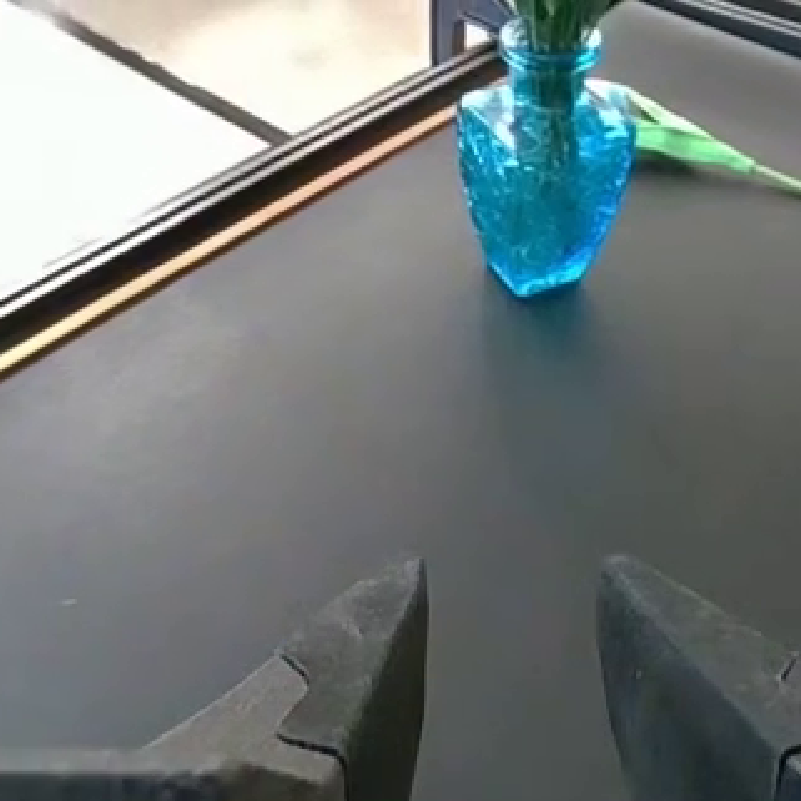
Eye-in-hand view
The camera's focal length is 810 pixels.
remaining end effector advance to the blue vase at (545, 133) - 30.1 centimetres.
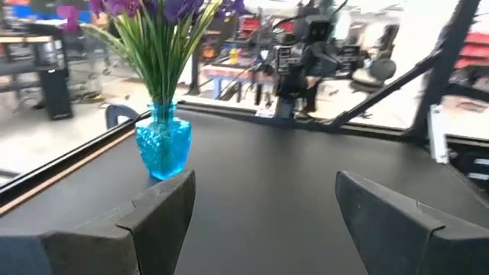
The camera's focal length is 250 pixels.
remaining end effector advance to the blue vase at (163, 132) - 26.7 centimetres.
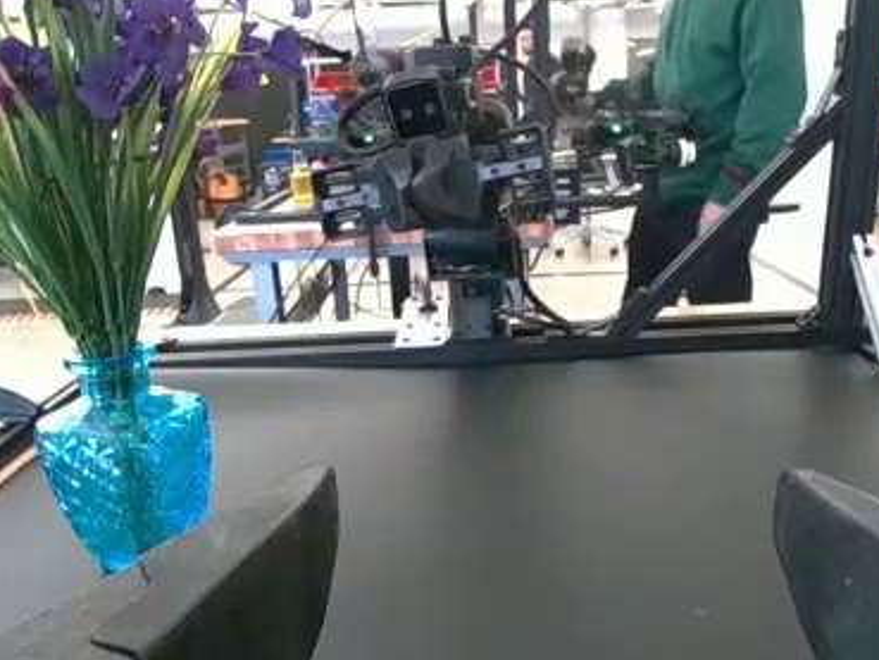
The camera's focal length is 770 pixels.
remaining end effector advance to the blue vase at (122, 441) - 27.0 centimetres.
